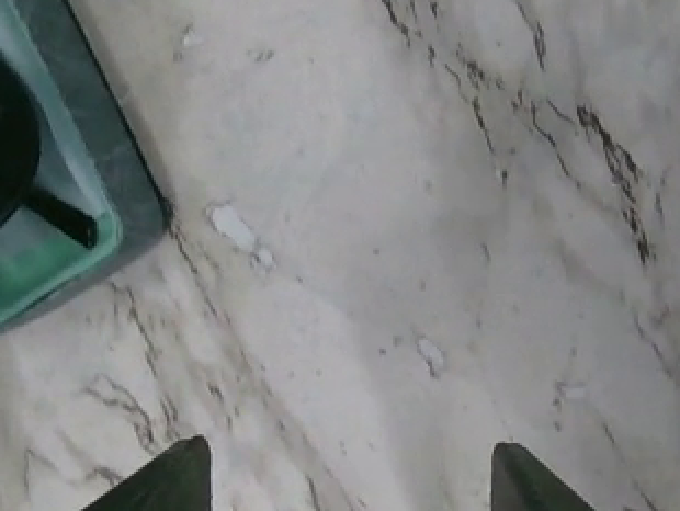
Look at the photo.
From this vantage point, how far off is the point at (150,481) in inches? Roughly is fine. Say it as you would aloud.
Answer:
five inches
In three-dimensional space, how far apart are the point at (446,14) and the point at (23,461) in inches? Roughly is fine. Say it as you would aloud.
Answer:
seven inches
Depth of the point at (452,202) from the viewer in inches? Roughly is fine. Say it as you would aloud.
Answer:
seven inches
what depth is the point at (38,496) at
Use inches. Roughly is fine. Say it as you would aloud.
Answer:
ten inches
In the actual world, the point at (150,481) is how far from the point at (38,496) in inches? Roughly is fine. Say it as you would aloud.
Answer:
six inches
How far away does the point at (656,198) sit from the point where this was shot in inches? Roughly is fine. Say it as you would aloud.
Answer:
six inches
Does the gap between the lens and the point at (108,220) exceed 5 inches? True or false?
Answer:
true
